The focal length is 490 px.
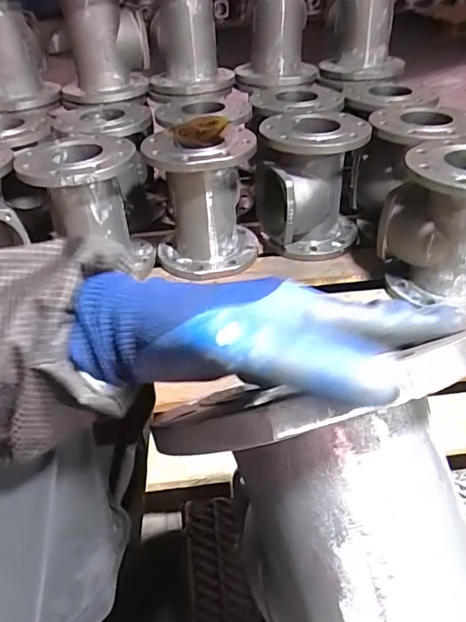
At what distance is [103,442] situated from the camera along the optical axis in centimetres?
32.5

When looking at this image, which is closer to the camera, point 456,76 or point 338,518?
point 338,518

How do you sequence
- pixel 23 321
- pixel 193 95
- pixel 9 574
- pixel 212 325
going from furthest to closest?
pixel 193 95 → pixel 9 574 → pixel 23 321 → pixel 212 325

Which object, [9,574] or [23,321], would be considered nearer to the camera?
[23,321]

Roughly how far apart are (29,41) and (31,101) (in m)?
0.143

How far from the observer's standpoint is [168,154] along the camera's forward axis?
856mm

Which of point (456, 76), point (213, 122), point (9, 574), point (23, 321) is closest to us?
point (23, 321)

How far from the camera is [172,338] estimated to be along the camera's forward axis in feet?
0.706

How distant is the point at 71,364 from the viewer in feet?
0.783

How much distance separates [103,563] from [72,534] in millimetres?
38

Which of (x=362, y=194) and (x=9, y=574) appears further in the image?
(x=362, y=194)

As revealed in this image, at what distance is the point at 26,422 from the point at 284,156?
821 mm

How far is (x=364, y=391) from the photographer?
0.606 feet

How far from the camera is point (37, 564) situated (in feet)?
0.961

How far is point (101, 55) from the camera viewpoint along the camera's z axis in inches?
45.26

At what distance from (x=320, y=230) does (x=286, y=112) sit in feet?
0.827

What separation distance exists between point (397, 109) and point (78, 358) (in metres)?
0.942

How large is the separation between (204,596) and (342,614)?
23.0 cm

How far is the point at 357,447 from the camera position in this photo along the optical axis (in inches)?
10.10

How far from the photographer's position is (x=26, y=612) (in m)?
0.289

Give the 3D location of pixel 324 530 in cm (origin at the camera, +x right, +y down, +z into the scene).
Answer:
(4.9, 11.7, 26.1)

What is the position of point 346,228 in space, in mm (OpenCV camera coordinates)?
(247, -179, 1059)

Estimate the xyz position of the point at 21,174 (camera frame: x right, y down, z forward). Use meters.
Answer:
(-0.370, -0.238, 0.852)
